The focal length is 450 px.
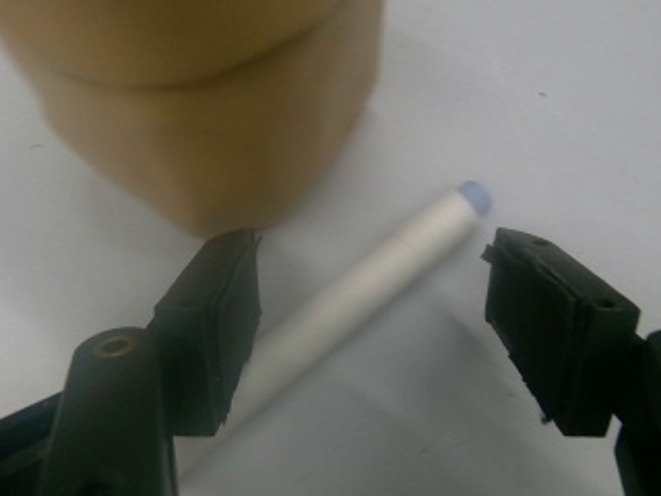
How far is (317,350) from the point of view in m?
0.106

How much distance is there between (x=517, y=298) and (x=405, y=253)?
0.115ft

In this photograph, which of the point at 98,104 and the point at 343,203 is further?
the point at 343,203

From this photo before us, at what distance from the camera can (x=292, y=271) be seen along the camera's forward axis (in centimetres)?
11.6

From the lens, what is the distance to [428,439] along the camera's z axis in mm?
101

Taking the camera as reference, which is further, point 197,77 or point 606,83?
point 606,83

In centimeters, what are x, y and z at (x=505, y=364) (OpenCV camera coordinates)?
(4.3, 2.9, 10.9)

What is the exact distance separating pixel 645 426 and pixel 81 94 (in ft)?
0.304

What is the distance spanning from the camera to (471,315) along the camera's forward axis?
11.4 cm

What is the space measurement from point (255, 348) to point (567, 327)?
0.063 metres

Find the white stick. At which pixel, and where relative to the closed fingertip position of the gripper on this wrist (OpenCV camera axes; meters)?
[370, 275], offset (-0.001, 0.000, -0.001)

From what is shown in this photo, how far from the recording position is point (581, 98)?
148 millimetres

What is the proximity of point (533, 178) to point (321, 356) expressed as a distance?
0.271 feet

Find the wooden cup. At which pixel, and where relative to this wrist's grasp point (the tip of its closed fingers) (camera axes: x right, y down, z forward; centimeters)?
(201, 114), offset (-3.1, -2.7, -4.1)

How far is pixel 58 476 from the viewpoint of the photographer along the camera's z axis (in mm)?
45

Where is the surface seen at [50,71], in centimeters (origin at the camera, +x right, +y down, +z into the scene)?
(-3.8, -2.4, 6.1)

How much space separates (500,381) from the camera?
10.7cm

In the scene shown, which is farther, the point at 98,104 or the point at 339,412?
the point at 339,412

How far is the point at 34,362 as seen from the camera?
10.3 cm
